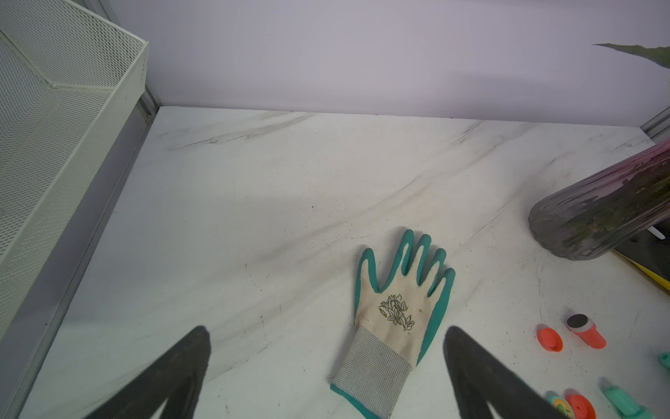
- How much lateral travel brings the tool tip in line with the glove?
- Right by 9.3 cm.
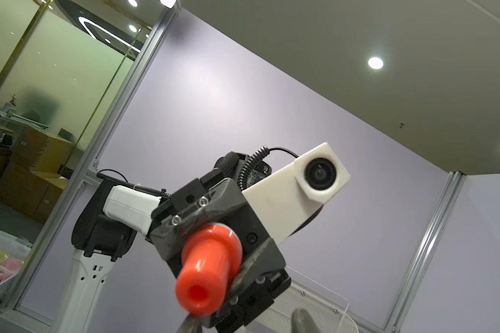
- How much lateral travel brings the tool tip in line with the red cap?
- Left by 1.3 cm.
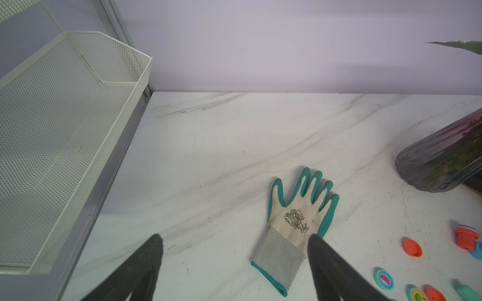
- How much lateral travel brings the tool tip in line with the green-and-white glove?
- Right by 12.0 cm.
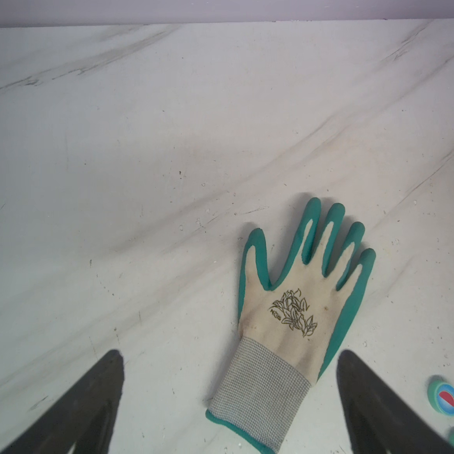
- How much lateral travel brings the tool tip in line with the glove?
- Right by 6.0 cm.
